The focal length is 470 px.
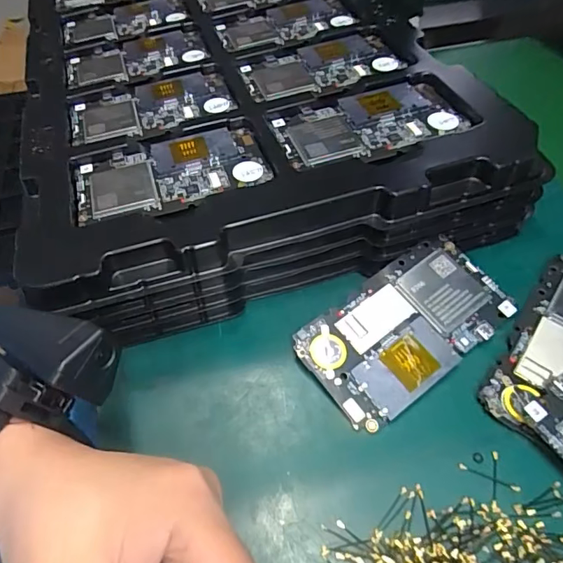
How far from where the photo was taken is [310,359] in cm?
27.6

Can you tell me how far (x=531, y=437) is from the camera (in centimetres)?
26.2

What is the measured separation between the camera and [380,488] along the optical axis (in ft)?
0.813

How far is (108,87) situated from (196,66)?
7.5 cm

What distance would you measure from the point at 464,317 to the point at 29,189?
0.291m

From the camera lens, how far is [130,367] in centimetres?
28.0

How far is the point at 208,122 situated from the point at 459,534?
28.5 centimetres

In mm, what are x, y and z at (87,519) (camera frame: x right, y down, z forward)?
(-65, 79, 157)

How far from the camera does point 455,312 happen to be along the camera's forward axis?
29.4cm

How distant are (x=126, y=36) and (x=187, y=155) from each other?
207mm

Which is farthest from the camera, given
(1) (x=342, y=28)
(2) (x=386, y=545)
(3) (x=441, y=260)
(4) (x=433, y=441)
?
(1) (x=342, y=28)

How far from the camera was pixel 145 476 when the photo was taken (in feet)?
0.549

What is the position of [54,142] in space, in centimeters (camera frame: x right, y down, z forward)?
(-16.7, -10.3, 31.9)

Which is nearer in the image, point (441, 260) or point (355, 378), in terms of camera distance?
point (355, 378)

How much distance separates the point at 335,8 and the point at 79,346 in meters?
0.400

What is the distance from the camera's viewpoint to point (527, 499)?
0.810 feet

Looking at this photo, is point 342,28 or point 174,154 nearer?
point 174,154

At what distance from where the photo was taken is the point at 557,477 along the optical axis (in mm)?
253

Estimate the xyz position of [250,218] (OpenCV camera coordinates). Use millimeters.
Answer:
(-19, -37, 267)

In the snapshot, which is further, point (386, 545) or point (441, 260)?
point (441, 260)

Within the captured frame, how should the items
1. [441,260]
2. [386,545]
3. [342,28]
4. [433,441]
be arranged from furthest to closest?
[342,28] > [441,260] > [433,441] > [386,545]

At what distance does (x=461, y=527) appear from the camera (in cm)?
23.8

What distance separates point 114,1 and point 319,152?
341 mm
